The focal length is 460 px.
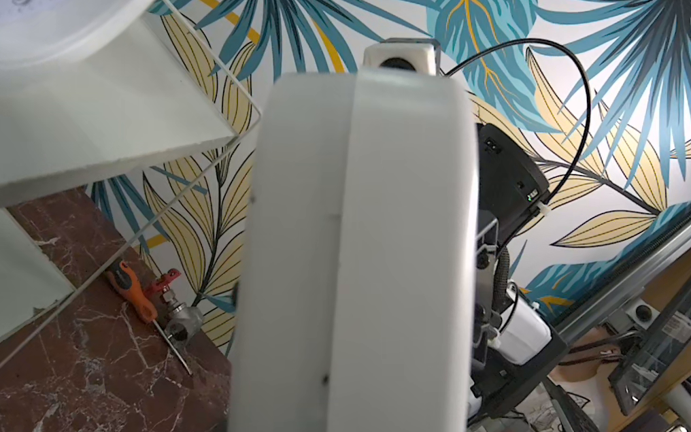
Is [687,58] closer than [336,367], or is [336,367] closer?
[336,367]

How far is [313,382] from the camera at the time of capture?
0.075m

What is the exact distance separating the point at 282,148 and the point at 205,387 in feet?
2.295

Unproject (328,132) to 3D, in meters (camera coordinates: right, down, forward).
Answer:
(-0.003, -0.014, 0.077)

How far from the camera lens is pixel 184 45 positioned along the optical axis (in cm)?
73.9

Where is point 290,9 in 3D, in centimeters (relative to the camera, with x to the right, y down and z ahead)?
(-9.2, -31.8, 72.3)

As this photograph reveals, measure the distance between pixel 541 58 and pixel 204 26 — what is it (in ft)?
1.819

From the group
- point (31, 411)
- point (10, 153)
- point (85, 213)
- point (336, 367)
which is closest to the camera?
point (336, 367)

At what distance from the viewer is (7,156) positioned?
0.370 feet

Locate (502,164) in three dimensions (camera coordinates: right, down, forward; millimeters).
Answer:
(101, -32, 294)

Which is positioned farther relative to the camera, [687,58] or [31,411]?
[687,58]

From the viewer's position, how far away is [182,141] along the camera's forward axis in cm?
22.9

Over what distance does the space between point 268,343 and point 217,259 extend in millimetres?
773

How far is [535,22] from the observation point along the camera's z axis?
2.362ft

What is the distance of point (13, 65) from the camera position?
117 millimetres

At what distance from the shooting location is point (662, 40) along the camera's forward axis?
2.376 feet

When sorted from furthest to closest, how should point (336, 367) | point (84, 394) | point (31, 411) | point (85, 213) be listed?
point (85, 213)
point (84, 394)
point (31, 411)
point (336, 367)

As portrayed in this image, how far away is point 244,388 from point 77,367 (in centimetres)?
55.3

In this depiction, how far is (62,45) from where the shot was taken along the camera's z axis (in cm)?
13.1

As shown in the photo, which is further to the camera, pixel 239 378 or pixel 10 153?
pixel 10 153

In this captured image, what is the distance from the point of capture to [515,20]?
2.362 ft

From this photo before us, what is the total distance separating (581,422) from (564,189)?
1.233 ft

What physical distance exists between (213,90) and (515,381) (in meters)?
0.598
